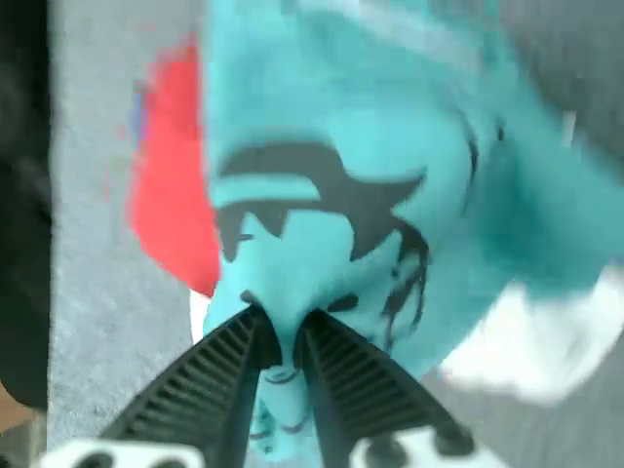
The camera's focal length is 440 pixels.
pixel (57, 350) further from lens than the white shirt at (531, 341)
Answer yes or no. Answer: yes
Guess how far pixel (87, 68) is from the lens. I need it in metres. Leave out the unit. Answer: 0.352
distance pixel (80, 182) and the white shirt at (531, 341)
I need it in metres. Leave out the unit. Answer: 0.347
